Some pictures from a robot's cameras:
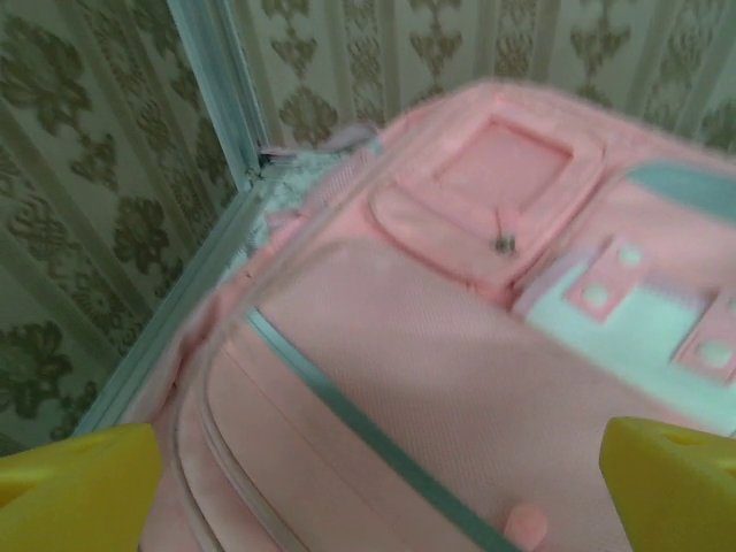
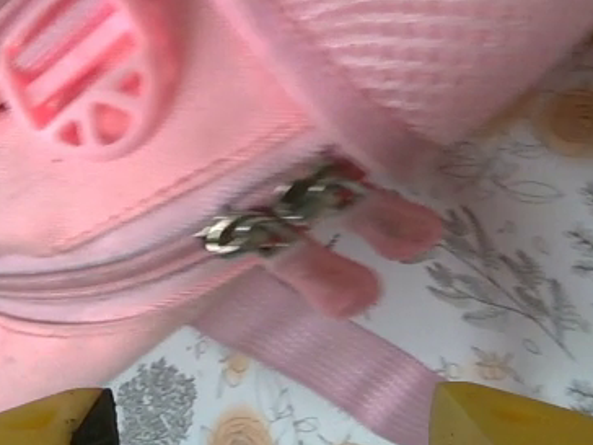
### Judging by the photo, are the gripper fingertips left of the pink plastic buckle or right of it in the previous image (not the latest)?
left

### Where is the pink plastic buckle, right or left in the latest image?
left

